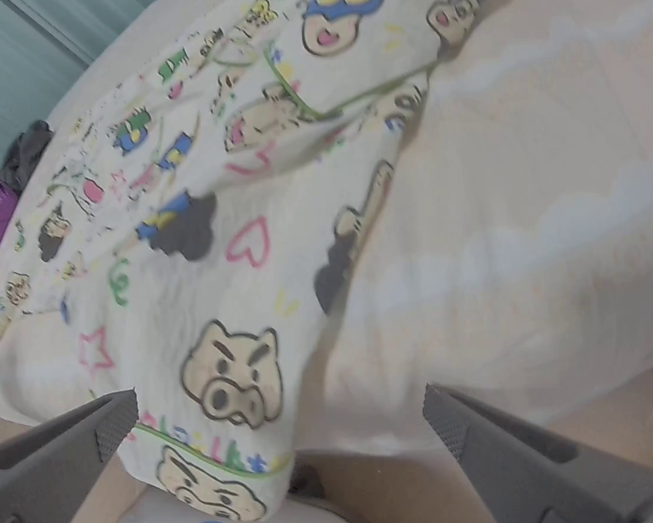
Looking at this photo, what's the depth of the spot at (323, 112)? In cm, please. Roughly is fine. approximately 13 centimeters
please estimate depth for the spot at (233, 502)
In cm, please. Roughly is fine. approximately 10 centimeters
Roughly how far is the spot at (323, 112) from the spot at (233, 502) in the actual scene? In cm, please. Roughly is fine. approximately 17 centimeters
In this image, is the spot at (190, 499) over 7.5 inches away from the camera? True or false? false
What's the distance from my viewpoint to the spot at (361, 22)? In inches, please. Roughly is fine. approximately 5 inches
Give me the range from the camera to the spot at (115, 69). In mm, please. approximately 518 millimeters
